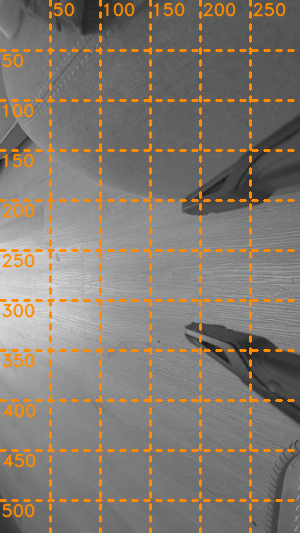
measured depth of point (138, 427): 65 cm
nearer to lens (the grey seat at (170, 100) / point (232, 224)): The grey seat at (170, 100)
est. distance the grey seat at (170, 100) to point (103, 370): 72 cm
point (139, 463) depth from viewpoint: 65 cm
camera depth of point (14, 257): 133 cm
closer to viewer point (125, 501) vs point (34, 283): Point (125, 501)
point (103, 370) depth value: 76 cm
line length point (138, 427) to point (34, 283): 74 cm
